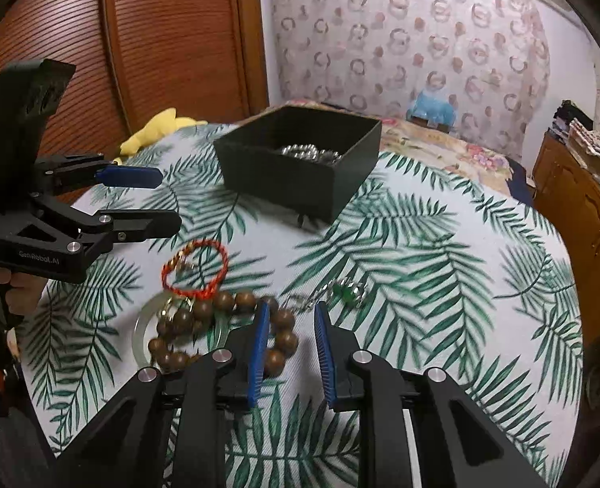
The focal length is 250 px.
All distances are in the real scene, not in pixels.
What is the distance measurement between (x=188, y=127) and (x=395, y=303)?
1.644 feet

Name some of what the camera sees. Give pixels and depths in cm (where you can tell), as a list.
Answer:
- wooden bead bracelet [229,323]
- palm-print bed cover [433,259]: 17.4 cm

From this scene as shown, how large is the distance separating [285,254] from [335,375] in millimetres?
120

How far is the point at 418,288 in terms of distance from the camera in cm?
15.7

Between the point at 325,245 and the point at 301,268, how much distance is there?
29 mm

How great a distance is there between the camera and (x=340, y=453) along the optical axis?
0.091 meters

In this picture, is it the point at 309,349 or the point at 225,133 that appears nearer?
the point at 309,349

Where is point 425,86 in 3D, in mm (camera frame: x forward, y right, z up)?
(1431, 977, 1216)

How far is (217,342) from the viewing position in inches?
5.42

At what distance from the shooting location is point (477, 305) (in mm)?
142

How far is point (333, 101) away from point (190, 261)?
85.29 inches

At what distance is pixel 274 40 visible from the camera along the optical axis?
1.682 meters

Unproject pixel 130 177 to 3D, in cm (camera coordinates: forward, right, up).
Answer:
(16.5, -14.1, 5.7)

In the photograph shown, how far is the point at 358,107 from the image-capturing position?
1831 mm

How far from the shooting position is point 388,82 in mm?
1560

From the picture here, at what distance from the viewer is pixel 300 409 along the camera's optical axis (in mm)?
110

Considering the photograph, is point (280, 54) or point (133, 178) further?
point (280, 54)

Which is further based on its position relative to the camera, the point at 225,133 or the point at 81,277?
the point at 225,133
